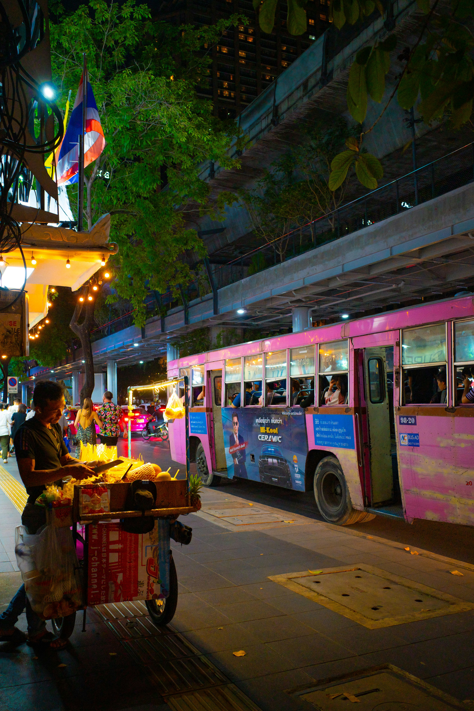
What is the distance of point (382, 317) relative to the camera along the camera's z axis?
8283 millimetres

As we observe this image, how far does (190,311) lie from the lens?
94.9 feet

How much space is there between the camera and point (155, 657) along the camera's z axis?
4354 millimetres

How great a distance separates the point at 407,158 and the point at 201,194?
7.81 m

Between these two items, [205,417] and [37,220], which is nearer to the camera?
[37,220]

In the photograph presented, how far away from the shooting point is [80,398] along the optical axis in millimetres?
24997

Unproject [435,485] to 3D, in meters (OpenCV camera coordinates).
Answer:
(2.48, 1.63, 7.28)

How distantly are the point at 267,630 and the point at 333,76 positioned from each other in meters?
18.2

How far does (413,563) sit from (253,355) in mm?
5623

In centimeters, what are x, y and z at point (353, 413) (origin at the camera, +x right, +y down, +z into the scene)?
(174, 86, 864)

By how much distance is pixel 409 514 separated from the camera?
770 cm

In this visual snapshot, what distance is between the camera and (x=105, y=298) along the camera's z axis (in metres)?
22.6

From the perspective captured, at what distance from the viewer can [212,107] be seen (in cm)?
1644

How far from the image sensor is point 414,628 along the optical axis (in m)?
4.89

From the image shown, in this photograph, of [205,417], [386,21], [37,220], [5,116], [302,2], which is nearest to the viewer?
[302,2]

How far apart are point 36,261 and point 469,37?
5.58 metres

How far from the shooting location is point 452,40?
2.66 m

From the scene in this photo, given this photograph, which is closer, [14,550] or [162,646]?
[162,646]

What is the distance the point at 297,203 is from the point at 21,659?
63.3ft

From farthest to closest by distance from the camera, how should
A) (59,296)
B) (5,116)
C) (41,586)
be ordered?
(59,296) → (5,116) → (41,586)

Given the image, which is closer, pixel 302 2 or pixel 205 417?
pixel 302 2

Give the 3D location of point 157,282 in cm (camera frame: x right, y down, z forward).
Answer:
(-235, -217, 1721)

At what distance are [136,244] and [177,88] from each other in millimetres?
8817
